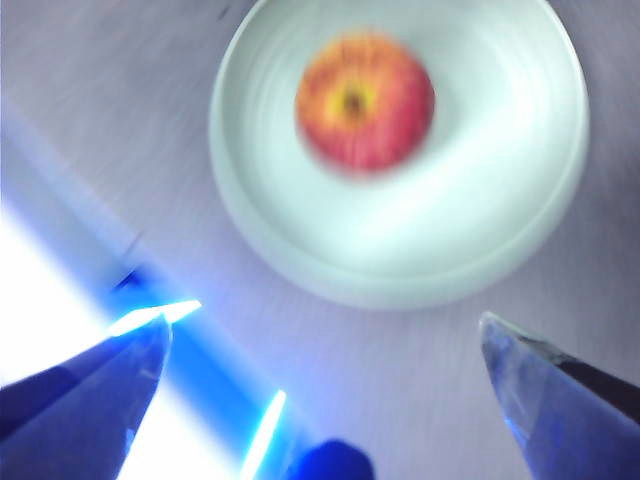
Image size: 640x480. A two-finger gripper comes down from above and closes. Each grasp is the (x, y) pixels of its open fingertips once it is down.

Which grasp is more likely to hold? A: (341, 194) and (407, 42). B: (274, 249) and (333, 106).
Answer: A

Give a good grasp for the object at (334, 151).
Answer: [[281, 136], [455, 93]]

